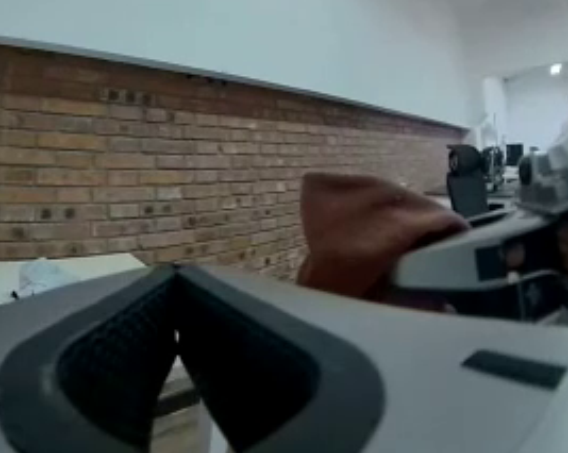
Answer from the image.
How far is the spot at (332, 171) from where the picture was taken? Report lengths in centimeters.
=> Estimated at 205.2 centimeters.
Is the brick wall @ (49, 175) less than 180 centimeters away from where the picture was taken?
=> Yes.
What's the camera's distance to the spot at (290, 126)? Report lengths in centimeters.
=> The depth is 172.9 centimeters.
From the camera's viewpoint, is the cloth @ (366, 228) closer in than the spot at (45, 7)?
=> Yes.
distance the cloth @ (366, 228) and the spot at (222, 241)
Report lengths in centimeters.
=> It comes to 128.8 centimeters.
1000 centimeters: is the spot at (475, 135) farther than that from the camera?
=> No.
